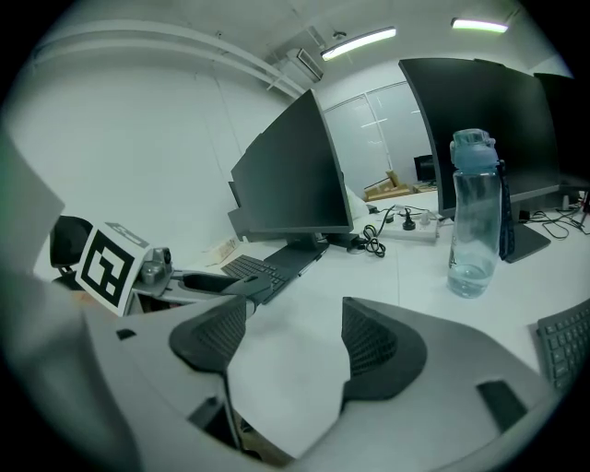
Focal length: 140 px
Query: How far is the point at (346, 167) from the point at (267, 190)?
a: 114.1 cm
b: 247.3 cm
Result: b
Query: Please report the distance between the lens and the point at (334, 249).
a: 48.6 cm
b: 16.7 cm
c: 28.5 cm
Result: a
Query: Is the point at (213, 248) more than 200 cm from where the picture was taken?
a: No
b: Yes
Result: a
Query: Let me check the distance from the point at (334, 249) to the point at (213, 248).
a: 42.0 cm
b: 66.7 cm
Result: b
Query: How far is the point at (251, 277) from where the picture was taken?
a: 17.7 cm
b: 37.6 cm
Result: a
